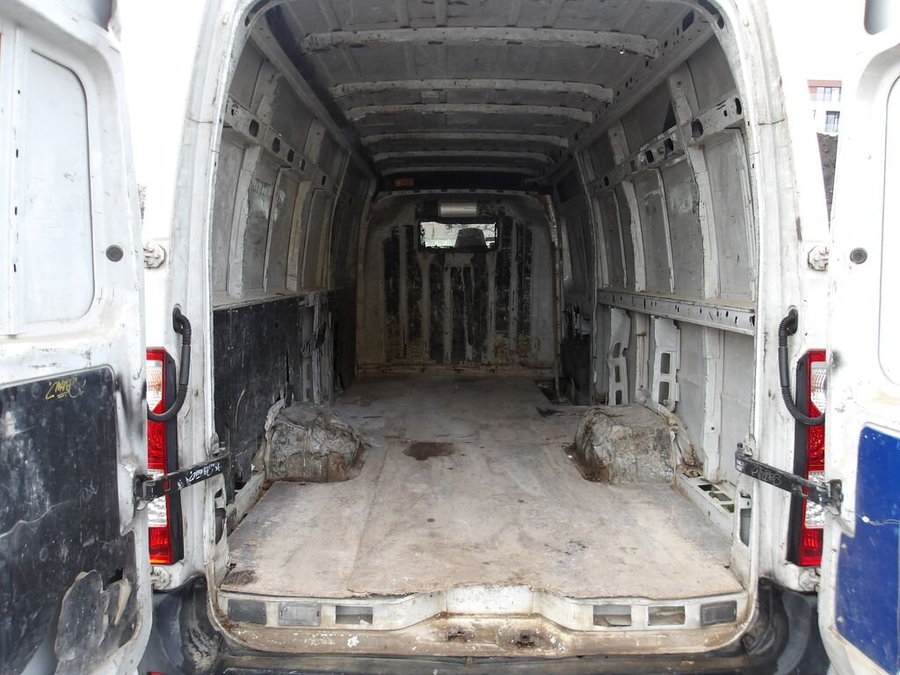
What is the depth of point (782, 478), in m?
1.87
